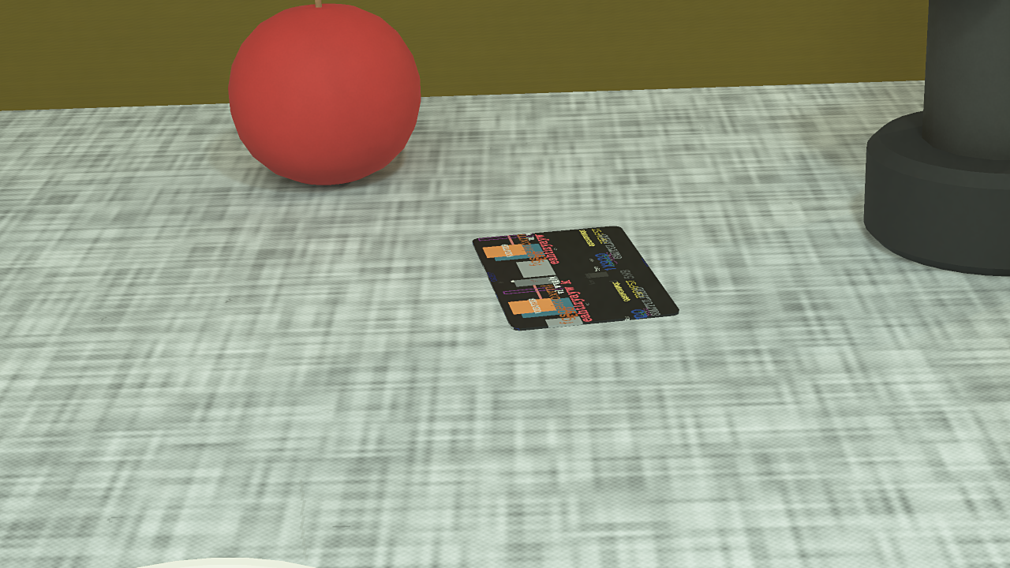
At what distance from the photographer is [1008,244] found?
1.885ft

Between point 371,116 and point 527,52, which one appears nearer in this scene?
point 371,116

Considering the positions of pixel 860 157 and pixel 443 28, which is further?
pixel 443 28

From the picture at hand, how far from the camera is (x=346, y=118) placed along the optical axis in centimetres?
66.3

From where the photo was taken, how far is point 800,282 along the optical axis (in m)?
0.58

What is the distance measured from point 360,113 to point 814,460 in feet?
0.86

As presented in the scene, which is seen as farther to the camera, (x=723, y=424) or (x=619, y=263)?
(x=619, y=263)

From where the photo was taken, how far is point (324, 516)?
1.466 feet

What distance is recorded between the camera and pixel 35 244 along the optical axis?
0.65 meters

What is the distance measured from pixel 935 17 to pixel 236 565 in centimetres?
31.9

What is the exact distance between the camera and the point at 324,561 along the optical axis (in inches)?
16.76

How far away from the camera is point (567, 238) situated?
0.63 metres

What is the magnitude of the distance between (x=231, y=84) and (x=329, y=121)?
4.7cm

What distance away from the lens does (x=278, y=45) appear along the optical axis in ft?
2.18

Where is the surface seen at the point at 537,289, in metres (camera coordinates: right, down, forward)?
(0.011, 0.002, 0.585)

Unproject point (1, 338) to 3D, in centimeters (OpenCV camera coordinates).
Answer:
(-15.9, 1.7, 56.4)

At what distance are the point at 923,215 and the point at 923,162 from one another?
0.057 feet
